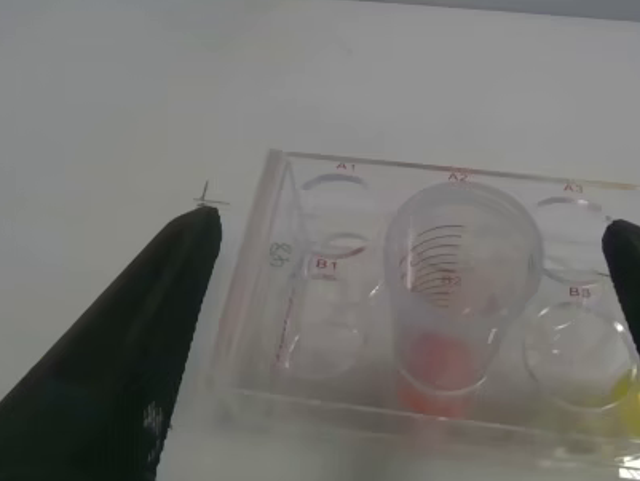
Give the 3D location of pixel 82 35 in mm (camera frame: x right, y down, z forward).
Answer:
(-134, -116, 310)

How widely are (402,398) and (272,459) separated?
0.05 meters

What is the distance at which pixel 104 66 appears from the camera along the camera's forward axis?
0.971 ft

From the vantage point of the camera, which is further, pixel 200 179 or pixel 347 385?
pixel 200 179

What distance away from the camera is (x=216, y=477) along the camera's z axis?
187mm

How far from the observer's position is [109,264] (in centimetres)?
23.5

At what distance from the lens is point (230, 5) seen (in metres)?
0.31

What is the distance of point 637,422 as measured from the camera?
0.565ft

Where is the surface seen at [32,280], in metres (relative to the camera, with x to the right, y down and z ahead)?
(-0.123, 0.017, 0.234)

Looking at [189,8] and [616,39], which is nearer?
[616,39]

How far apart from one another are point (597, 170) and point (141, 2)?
0.903 ft

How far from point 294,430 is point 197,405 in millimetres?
39

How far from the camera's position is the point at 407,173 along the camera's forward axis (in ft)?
0.79

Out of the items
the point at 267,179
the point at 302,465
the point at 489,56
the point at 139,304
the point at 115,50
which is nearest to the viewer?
the point at 139,304

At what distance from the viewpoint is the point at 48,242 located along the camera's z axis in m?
0.24

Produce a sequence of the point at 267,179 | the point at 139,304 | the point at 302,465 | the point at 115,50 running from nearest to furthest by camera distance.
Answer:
the point at 139,304
the point at 302,465
the point at 267,179
the point at 115,50

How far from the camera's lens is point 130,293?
93 mm

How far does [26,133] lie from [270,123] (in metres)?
0.12

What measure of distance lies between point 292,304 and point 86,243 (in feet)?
0.33

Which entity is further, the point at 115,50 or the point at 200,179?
the point at 115,50

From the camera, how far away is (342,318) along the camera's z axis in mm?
207

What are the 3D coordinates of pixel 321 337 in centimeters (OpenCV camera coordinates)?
(0.1, 3.9, 20.6)

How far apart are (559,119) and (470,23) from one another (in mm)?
82
